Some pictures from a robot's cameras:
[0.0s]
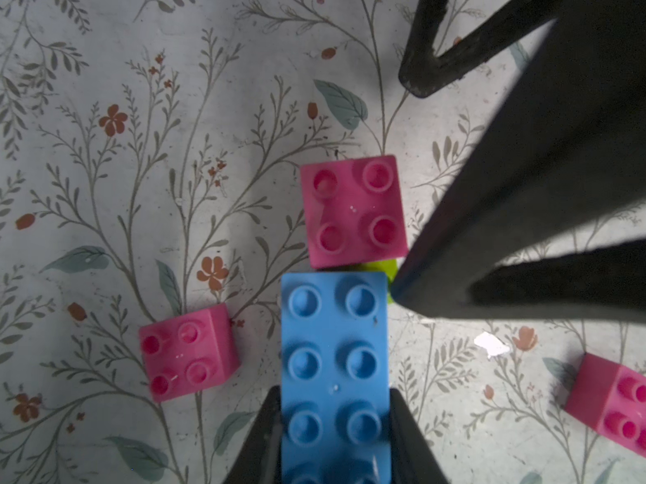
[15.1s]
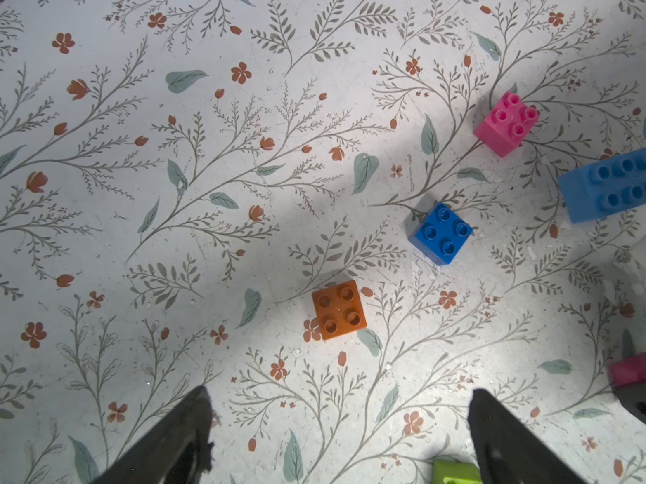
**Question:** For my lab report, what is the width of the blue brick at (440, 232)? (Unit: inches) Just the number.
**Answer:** 1.2

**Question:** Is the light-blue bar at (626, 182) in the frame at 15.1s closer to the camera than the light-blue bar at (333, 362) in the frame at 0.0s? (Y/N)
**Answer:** N

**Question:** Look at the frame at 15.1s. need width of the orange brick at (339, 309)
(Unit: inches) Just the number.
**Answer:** 1.3

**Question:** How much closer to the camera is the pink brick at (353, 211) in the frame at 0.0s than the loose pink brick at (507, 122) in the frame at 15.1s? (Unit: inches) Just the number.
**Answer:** 4.9

